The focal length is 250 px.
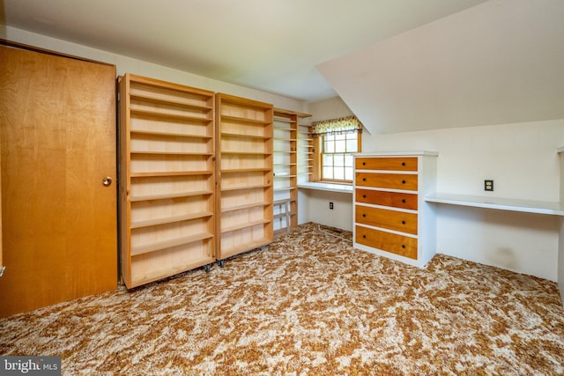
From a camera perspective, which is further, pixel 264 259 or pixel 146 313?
pixel 264 259

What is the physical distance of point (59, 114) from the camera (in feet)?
6.73

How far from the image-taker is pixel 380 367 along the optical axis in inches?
57.6

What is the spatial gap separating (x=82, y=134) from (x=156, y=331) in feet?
5.72

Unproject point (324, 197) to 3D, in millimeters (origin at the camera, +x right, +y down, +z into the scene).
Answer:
(782, 177, 4574)

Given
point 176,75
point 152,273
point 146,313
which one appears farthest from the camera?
point 176,75

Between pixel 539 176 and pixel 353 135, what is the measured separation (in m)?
2.29

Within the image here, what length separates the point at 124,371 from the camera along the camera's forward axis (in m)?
1.45

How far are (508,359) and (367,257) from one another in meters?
1.63

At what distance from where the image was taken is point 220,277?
2.62 metres

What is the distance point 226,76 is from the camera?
3.24m

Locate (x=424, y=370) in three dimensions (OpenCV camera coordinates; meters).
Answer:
(0.82, 1.05, 1.44)

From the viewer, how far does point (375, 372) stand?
4.67 feet

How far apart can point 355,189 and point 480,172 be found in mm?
1393

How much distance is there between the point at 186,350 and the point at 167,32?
8.17 ft

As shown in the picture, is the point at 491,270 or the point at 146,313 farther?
the point at 491,270

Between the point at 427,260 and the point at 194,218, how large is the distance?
275 centimetres

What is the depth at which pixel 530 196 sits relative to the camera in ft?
8.41

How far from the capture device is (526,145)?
2561mm

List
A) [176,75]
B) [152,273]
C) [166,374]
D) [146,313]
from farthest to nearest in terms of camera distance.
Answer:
[176,75]
[152,273]
[146,313]
[166,374]

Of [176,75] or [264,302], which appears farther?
[176,75]

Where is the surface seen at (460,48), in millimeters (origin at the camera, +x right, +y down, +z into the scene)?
(1519, -1185, 2127)

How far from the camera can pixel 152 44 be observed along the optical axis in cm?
238
